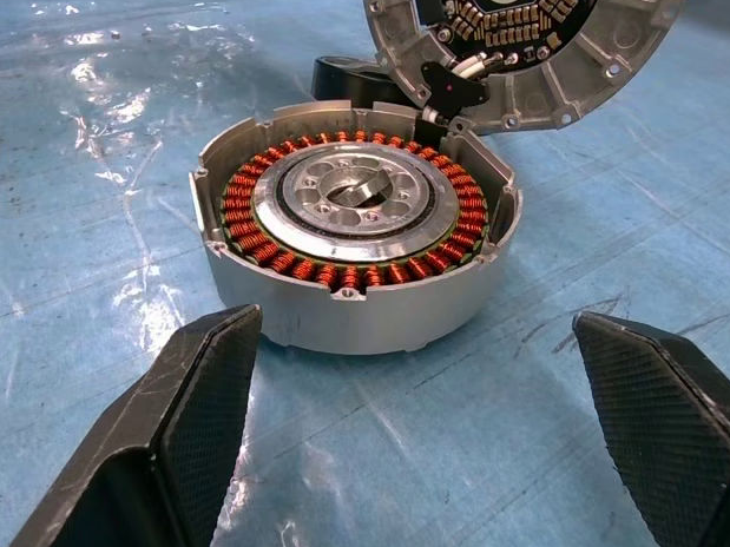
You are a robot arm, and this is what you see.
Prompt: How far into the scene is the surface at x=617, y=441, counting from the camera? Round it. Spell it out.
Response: eight centimetres

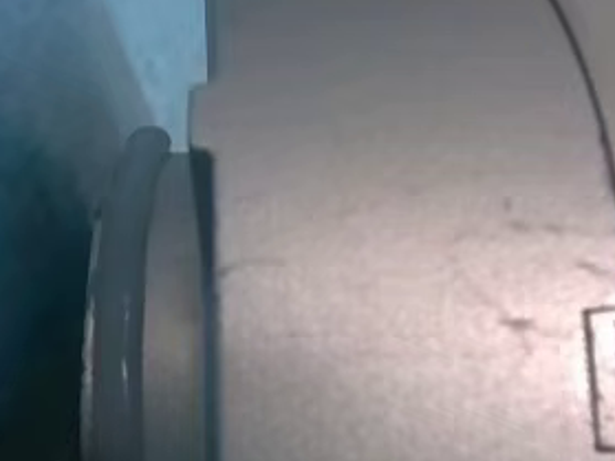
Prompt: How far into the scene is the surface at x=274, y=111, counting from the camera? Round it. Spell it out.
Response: seven centimetres

